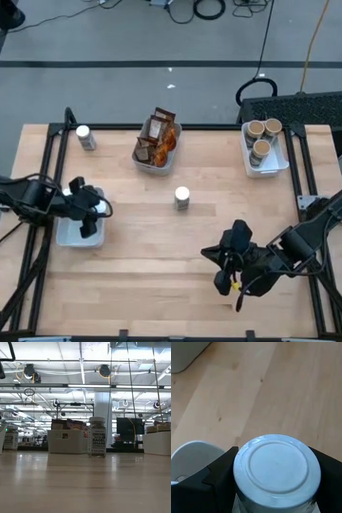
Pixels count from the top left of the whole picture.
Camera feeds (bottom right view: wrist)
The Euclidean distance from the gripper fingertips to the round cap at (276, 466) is 36 millimetres.
